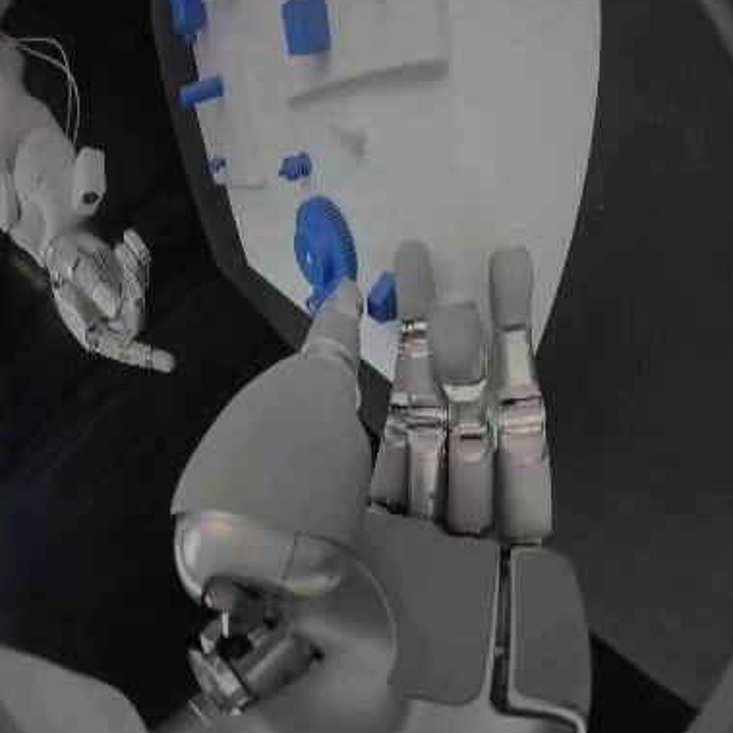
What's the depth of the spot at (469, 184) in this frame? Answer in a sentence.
That's 92 millimeters.
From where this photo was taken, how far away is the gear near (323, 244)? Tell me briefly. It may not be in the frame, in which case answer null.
Around 157 millimeters.
